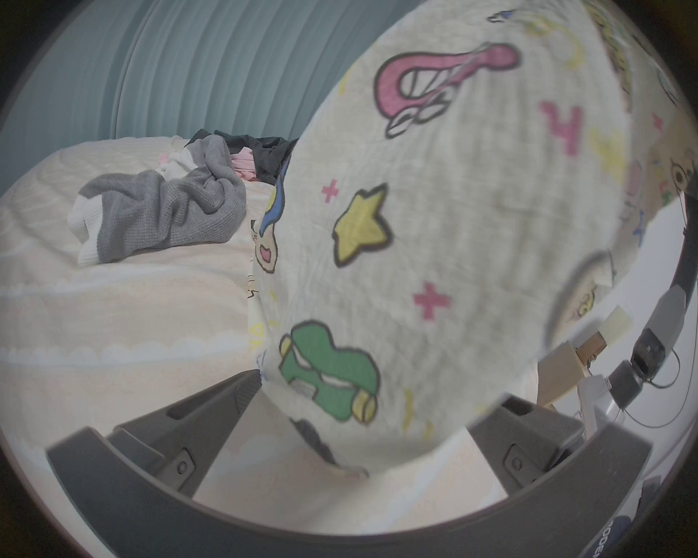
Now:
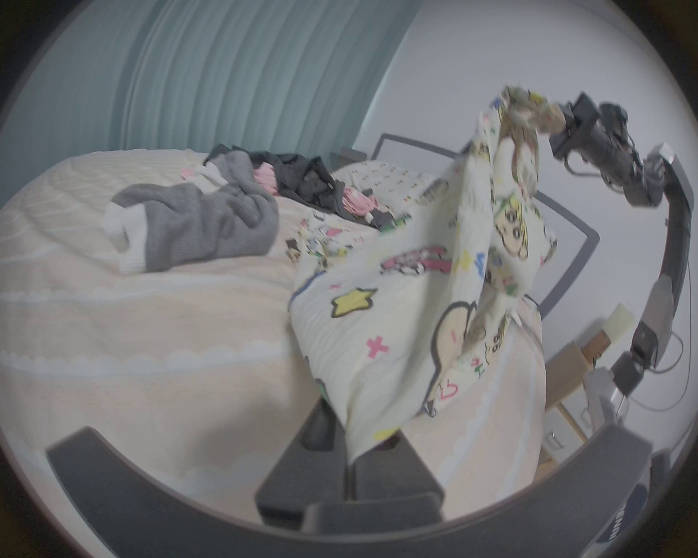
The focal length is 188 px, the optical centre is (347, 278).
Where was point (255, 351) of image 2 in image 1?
[186, 348]
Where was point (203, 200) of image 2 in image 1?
[162, 186]
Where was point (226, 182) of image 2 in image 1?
[195, 167]
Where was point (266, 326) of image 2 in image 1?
[203, 321]
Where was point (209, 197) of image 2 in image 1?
[166, 183]
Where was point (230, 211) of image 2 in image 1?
[184, 197]
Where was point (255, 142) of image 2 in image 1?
[246, 128]
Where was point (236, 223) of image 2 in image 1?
[190, 209]
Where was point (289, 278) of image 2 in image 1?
[242, 267]
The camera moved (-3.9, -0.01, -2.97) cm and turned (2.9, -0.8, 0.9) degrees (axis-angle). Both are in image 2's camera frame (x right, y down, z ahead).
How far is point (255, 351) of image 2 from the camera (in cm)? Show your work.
Same point in image 1: (186, 348)
Lens distortion: too large to triangulate
Estimated depth ≈ 12.9 cm
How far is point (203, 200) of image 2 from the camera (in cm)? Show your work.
Same point in image 1: (162, 186)
Lens distortion: too large to triangulate
Estimated depth ≈ 17.9 cm
